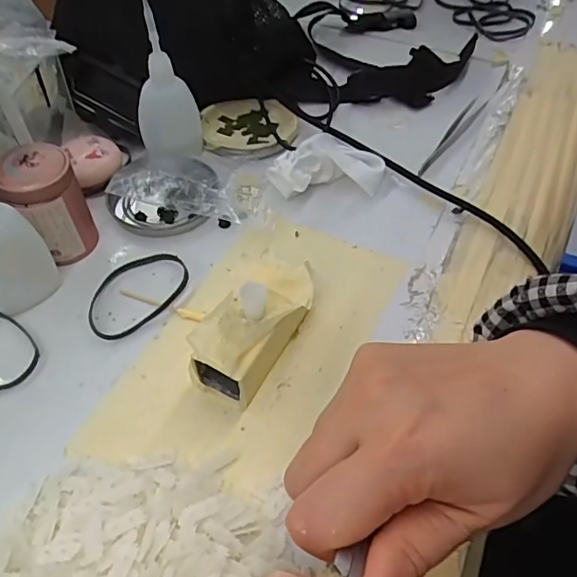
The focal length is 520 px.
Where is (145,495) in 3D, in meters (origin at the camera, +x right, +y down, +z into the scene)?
(-0.066, 0.095, 0.241)

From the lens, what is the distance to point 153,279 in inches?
13.37

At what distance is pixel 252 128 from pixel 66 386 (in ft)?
0.851

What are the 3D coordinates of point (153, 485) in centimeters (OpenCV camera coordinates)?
(-6.3, 9.2, 24.3)

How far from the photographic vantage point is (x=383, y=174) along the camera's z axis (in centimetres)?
39.3

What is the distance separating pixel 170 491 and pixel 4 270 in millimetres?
161

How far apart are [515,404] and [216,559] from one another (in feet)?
0.457

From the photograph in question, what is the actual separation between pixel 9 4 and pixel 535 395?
499 millimetres

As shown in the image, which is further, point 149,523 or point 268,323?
point 268,323

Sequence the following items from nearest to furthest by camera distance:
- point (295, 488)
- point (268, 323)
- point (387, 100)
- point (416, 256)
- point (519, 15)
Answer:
point (295, 488), point (268, 323), point (416, 256), point (387, 100), point (519, 15)

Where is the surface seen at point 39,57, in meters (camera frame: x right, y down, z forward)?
(-0.179, -0.166, 0.377)

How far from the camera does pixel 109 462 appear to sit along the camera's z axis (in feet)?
0.850

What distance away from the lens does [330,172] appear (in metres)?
0.390

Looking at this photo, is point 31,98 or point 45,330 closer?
point 45,330

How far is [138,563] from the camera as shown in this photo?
0.217 metres

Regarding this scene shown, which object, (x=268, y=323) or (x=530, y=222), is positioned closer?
(x=268, y=323)

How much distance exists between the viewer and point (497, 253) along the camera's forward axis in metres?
0.349

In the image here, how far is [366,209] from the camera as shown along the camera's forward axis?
38.1 centimetres

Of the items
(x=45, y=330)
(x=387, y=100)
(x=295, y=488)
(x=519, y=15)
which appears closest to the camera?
(x=295, y=488)

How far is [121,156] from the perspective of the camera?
0.400 metres

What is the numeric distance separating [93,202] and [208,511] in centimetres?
23.6

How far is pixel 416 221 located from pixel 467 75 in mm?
204

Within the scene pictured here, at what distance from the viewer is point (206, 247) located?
1.173 ft
